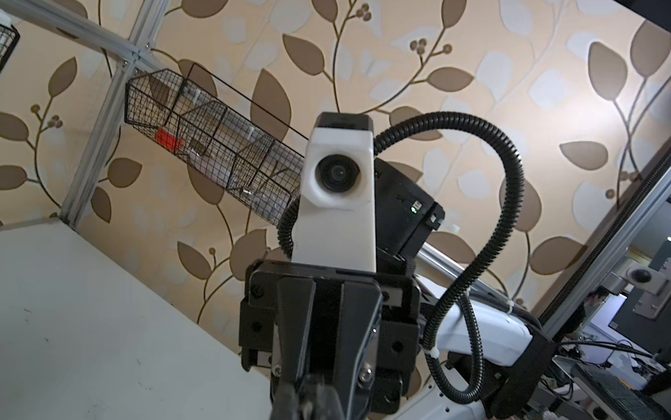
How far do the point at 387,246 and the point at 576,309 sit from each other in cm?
61.3

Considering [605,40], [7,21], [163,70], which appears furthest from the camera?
[163,70]

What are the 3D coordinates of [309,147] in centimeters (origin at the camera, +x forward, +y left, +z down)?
(15.5, 1.3, -2.7)

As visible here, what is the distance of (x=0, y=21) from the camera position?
0.338m

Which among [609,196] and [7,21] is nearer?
[7,21]

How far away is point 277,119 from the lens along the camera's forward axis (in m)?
0.712

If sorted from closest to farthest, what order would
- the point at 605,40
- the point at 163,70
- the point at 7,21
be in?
1. the point at 7,21
2. the point at 605,40
3. the point at 163,70

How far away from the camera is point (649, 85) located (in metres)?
0.638

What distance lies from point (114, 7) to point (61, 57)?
0.143 meters

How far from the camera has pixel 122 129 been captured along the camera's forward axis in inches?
30.38

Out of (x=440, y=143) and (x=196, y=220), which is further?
(x=196, y=220)

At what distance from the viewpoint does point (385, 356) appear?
189 millimetres

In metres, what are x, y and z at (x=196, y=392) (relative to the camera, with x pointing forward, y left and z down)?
(0.573, 0.254, 0.310)

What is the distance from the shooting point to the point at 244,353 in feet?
0.650

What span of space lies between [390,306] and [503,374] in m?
0.336

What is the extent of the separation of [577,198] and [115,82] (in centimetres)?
99.5

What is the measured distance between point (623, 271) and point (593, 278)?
0.048 m

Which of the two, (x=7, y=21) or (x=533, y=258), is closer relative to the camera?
(x=7, y=21)

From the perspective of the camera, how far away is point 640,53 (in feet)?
2.082

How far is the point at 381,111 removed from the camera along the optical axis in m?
0.697

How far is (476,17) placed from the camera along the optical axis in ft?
2.165

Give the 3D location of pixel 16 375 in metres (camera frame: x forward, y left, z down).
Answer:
(0.420, 0.447, 0.215)

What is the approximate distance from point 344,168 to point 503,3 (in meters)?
0.667
